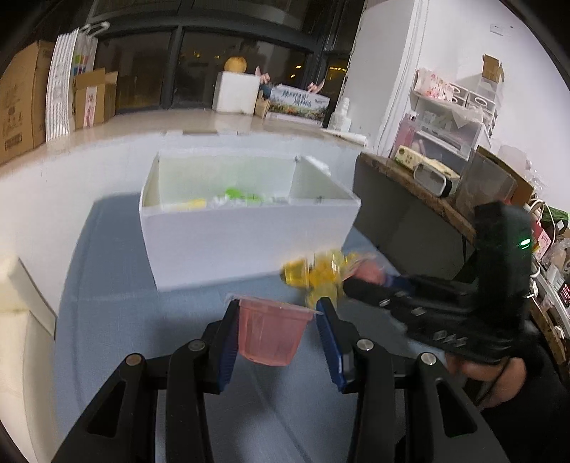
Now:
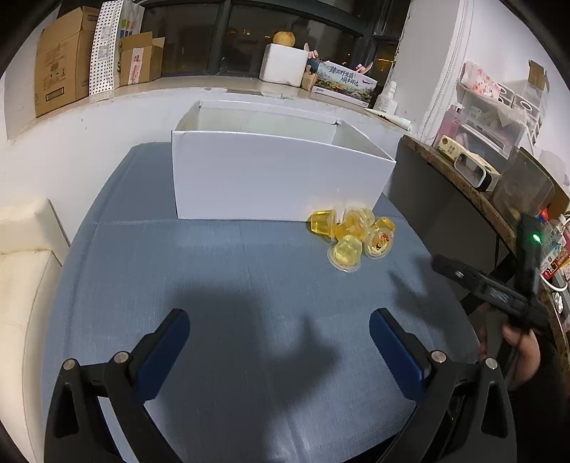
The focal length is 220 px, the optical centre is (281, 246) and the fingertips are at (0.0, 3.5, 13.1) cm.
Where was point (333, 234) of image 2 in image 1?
[307, 281]
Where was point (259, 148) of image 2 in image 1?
[228, 219]
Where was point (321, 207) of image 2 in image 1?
[291, 257]
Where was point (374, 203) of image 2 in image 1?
[342, 242]
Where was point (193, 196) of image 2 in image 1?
[169, 267]
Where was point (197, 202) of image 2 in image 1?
[174, 273]
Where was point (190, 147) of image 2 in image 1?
[159, 229]
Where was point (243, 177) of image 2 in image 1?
[215, 247]
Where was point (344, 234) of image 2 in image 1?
[318, 280]
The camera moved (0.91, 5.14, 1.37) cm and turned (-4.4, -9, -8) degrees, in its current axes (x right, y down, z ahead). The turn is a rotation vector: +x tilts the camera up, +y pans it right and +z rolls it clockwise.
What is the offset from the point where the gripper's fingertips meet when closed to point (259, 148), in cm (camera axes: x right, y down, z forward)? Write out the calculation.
In image 1: (228, 219)
Lens distortion: too large to triangulate
Estimated depth ≈ 21.4 cm
Right of the camera ≈ -2.2 cm
Down from the camera ≈ -10.3 cm
From the fingertips = (right, down, depth) - fingertips = (-2.2, -10.3, 21.4) - (0.0, 3.5, 13.1) = (-2.2, -13.8, 8.3) cm
Would closing now pinch that exact spot? no
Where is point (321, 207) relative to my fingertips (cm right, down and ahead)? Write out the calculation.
In image 1: (291, 257)
Lens distortion: small
Without the rotation = (291, 257) rotated by (4.4, 9, 8) degrees = (326, 244)
Parallax in y = 244 - 207 = 37 px
Pixels from centre = 244 - 246 = -2 px
Depth = (focal length * move down - pixels from centre * move ahead) / parallax = (220 * 5.14 - (-2) * 1.37) / 37 = (1130.8 - (-2.74)) / 37 = 1133.54 / 37 = 30.6 cm
Right of the camera ≈ 5.7 cm
Down from the camera ≈ -5.6 cm
From the fingertips = (right, down, depth) - fingertips = (5.7, -5.6, 30.6) - (0.0, 3.5, 13.1) = (5.7, -9.1, 17.5) cm
Would closing now pinch that exact spot? no
